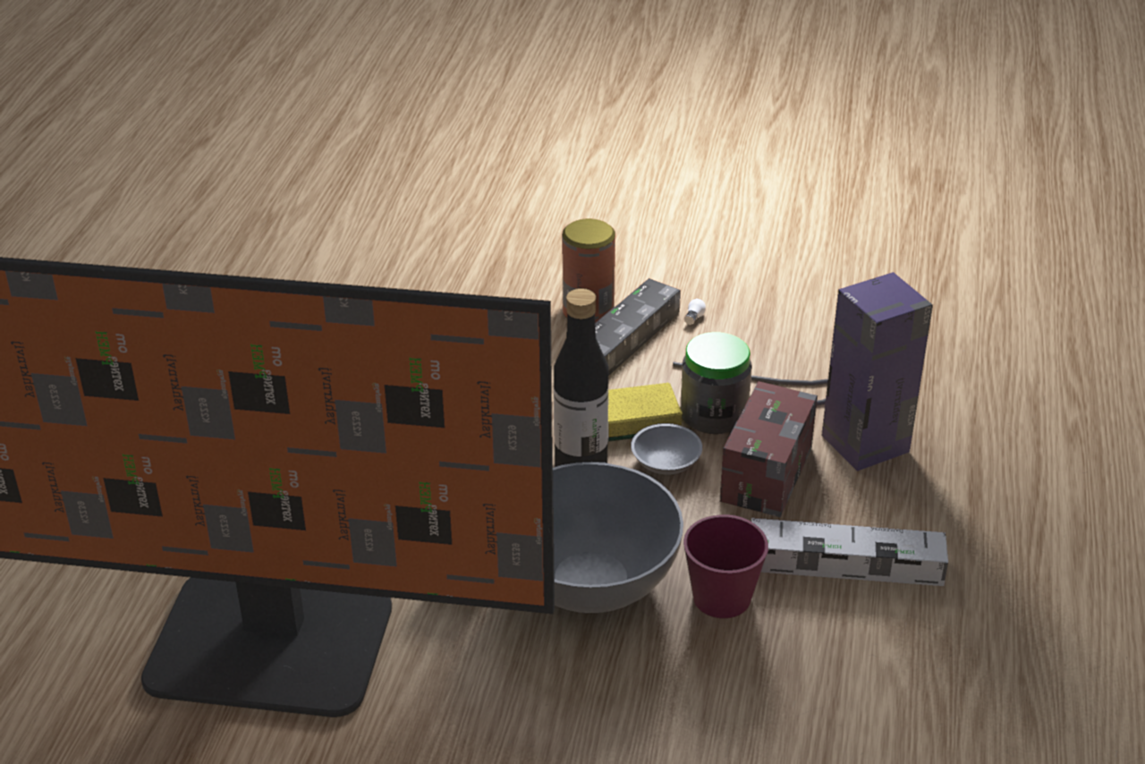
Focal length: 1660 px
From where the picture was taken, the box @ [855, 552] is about 1.70 metres away.
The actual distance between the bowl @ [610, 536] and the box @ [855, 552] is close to 0.26 metres.
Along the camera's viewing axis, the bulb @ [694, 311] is 2.07 metres out.
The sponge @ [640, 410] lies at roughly 1.90 metres from the camera.
